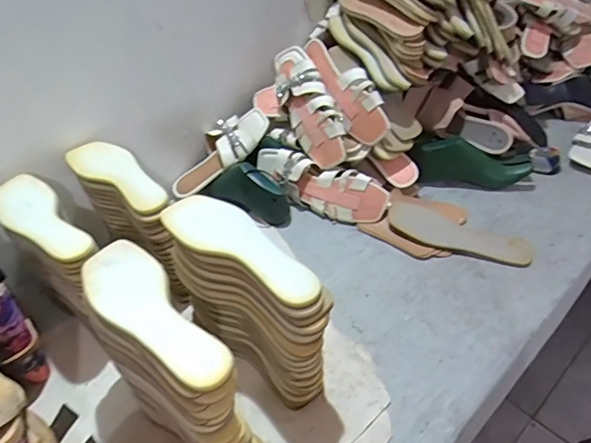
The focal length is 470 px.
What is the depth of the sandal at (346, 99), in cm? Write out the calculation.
Edge pixels: (315, 39), (371, 146)
Actual span ~ 23.1 cm
Span in pixels = sqrt((371 - 315)**2 + (146 - 39)**2) = 121 px
Distance from the camera = focal length * actual span / span in pixels = 470 * 23.1 / 121 = 89.7 cm
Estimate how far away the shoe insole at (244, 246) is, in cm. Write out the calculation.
Edge pixels: (160, 216), (318, 278)
Actual span ~ 20.7 cm
Span in pixels = sqrt((318 - 160)**2 + (278 - 216)**2) = 170 px
Distance from the camera = focal length * actual span / span in pixels = 470 * 20.7 / 170 = 57.2 cm
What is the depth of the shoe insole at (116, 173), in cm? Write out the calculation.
Edge pixels: (75, 148), (167, 205)
Actual span ~ 16.8 cm
Span in pixels = sqrt((167 - 75)**2 + (205 - 148)**2) = 108 px
Distance from the camera = focal length * actual span / span in pixels = 470 * 16.8 / 108 = 73.1 cm
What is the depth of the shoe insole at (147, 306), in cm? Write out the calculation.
Edge pixels: (95, 254), (223, 383)
Actual span ~ 19.6 cm
Span in pixels = sqrt((223 - 95)**2 + (383 - 254)**2) = 182 px
Distance from the camera = focal length * actual span / span in pixels = 470 * 19.6 / 182 = 50.6 cm
